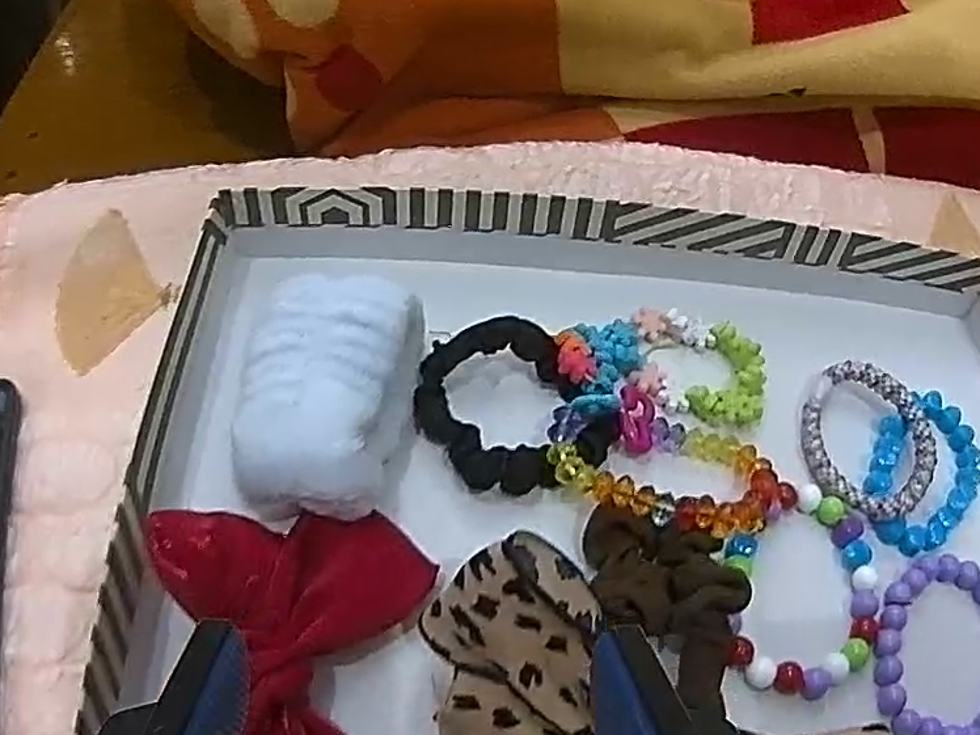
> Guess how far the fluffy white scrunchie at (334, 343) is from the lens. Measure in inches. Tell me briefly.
The fluffy white scrunchie at (334, 343) has a depth from the camera of 9.2 inches.
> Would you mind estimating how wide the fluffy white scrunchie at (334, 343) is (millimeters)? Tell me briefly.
The fluffy white scrunchie at (334, 343) is roughly 51 millimeters across.
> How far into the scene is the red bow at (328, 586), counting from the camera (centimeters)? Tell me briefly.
The red bow at (328, 586) sits 21.9 centimeters from the camera.
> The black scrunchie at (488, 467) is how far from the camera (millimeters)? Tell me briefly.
From the viewpoint of this photo, the black scrunchie at (488, 467) is 245 millimeters away.
